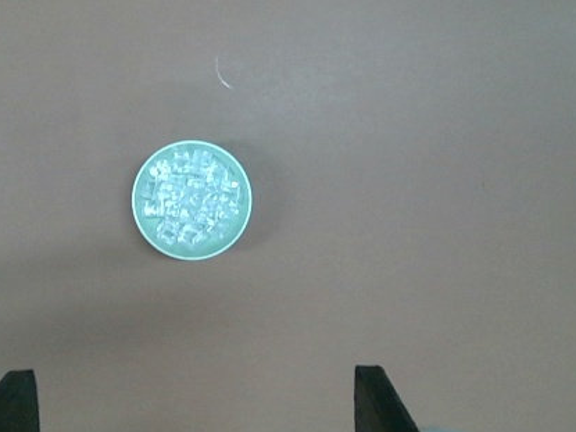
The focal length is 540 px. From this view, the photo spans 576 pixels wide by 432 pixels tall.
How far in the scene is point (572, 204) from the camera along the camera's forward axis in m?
0.708

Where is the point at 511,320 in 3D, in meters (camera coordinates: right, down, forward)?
(0.279, 0.130, 0.716)

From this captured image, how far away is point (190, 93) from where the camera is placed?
63.1cm

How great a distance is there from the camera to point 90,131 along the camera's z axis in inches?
24.49

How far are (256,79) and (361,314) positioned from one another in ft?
1.043

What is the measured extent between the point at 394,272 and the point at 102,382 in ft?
1.276

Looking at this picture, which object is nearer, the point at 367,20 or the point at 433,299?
the point at 367,20

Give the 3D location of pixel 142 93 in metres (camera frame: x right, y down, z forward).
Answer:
(-0.175, -0.147, 0.624)

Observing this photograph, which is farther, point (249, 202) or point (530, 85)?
point (530, 85)

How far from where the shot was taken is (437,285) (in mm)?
699

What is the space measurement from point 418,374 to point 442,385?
3.4cm

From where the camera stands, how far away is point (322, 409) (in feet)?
2.298

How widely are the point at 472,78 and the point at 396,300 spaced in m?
0.289

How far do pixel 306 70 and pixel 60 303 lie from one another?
1.359 feet

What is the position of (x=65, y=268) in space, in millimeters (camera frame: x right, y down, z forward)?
(-272, 65, 638)

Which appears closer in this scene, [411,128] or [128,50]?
[128,50]

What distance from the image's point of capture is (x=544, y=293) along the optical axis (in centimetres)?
71.8

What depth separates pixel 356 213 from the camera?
0.675 metres

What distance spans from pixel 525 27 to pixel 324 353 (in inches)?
18.60

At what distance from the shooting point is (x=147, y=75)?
2.042ft

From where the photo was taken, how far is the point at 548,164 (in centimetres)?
69.8
